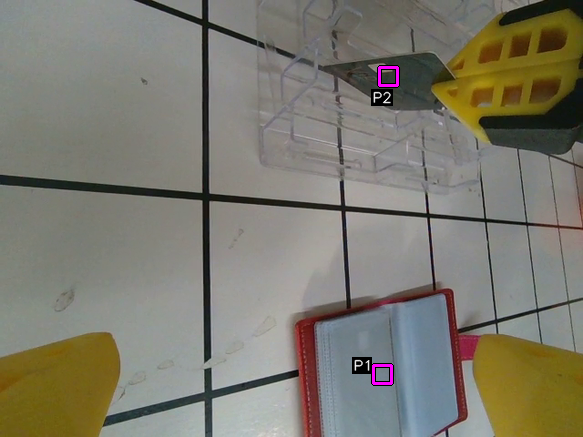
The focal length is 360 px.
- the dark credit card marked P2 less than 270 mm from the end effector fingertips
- Yes
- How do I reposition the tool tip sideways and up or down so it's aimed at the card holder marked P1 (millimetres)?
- Right by 57 mm, down by 119 mm
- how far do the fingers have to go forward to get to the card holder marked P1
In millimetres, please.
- ~94 mm
